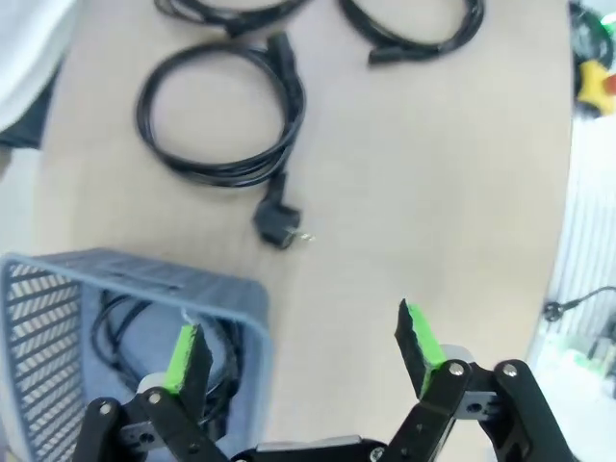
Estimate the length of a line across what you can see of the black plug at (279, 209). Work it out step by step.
Actual size ≈ 3.7 cm
Edges: (261, 201), (300, 219)
Size in the image = √((300 - 261)² + (219 - 201)²) = 43 px
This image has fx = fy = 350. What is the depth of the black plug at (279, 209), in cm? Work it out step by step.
Distance from the camera = focal length · actual size / size in the image = 350 · 3.7 / 43 = 30.1 cm
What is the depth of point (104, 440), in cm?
7.2
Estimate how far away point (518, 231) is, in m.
0.329
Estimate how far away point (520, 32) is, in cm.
30.5
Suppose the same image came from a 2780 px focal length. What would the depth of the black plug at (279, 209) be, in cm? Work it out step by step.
Distance from the camera = focal length · actual size / size in the image = 2780 · 3.7 / 43 = 239.2 cm
